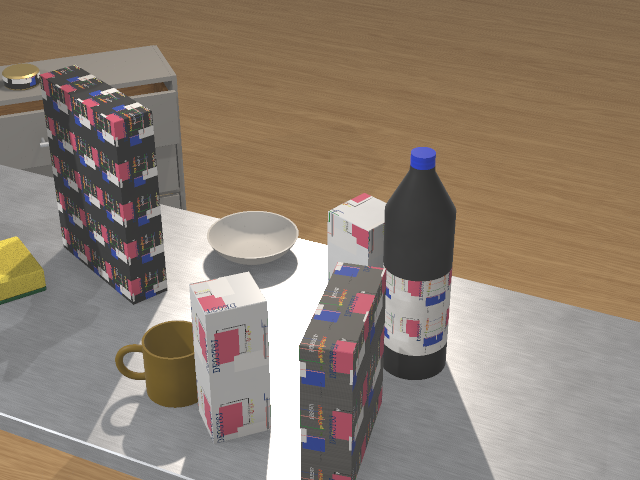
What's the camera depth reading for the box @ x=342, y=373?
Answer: 121 cm
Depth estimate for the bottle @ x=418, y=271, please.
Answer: 138 cm
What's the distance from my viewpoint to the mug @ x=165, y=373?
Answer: 140 cm
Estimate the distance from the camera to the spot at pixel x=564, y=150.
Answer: 401 cm
